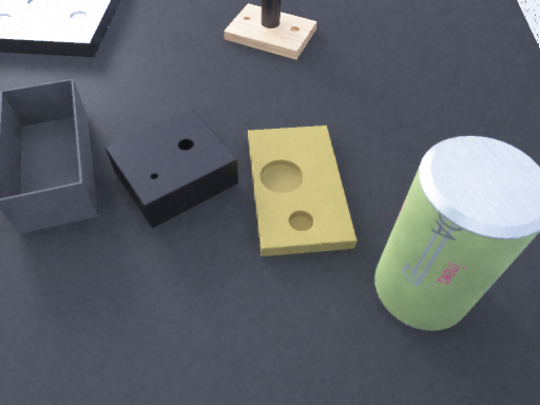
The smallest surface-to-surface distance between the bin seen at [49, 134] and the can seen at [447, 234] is 21.4 centimetres.
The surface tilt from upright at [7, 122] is 0°.
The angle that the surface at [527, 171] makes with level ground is 0°.
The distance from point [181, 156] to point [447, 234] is 21.0 centimetres.
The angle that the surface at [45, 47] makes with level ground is 90°.
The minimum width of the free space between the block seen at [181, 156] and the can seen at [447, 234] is 12.9 centimetres.
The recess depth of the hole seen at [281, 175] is 0.6 centimetres.
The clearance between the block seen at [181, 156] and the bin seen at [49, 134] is 1.7 centimetres.
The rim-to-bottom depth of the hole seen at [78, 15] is 0.3 centimetres.
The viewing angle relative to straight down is 37°.
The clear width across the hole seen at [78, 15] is 1.8 centimetres.
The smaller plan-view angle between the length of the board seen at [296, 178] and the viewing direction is 8°.
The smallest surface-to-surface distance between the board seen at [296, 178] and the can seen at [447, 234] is 2.1 centimetres.
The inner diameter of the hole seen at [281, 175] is 3.5 centimetres.
